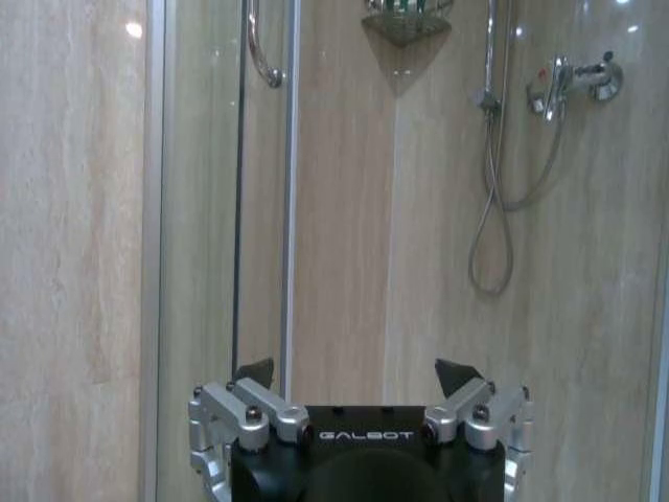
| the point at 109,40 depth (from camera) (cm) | 68.3 |
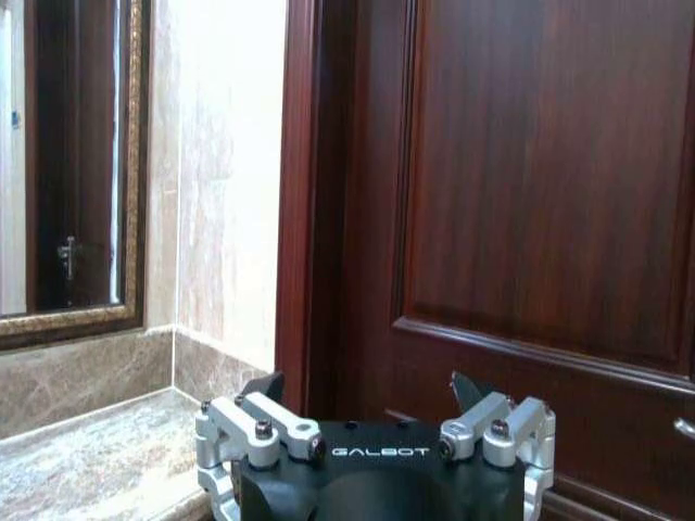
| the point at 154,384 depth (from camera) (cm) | 86.3 |
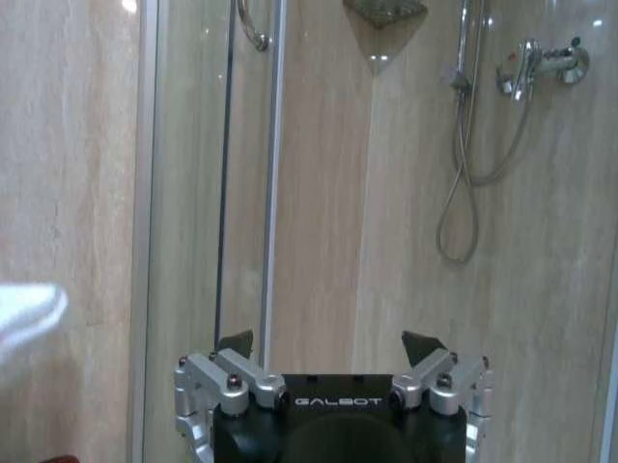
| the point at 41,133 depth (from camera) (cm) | 62.1 |
